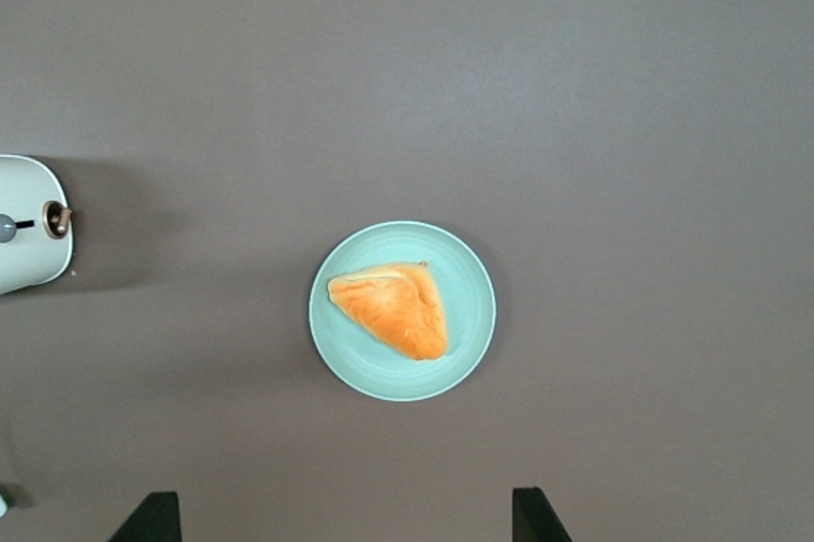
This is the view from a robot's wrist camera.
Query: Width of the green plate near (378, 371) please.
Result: 20.0 centimeters
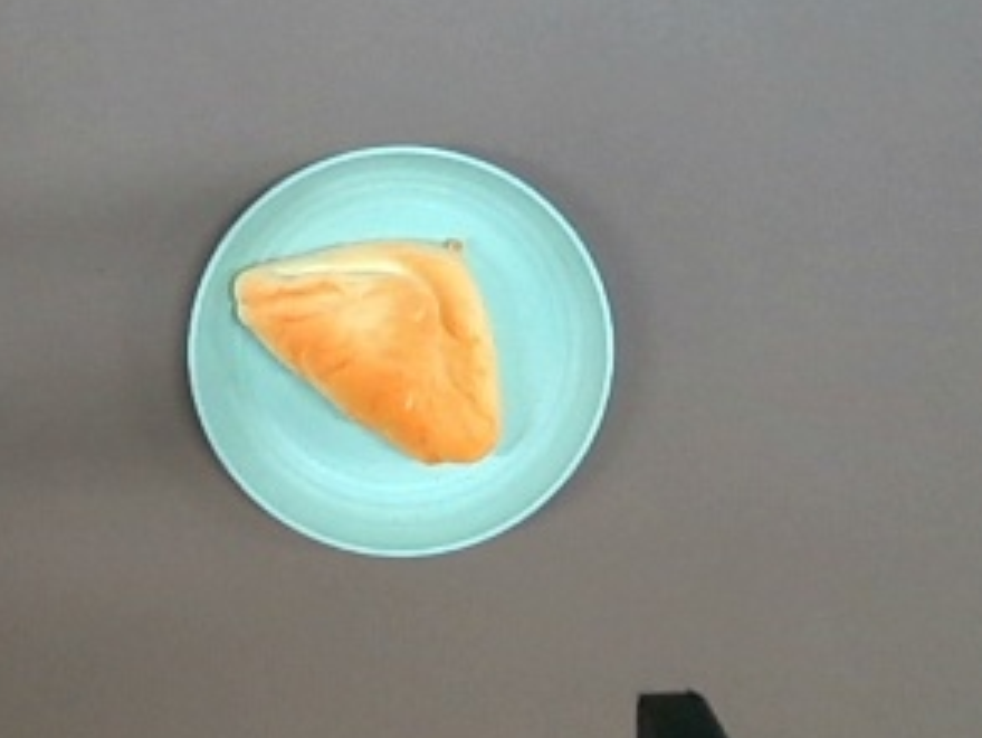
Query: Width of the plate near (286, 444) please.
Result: 19.9 centimeters
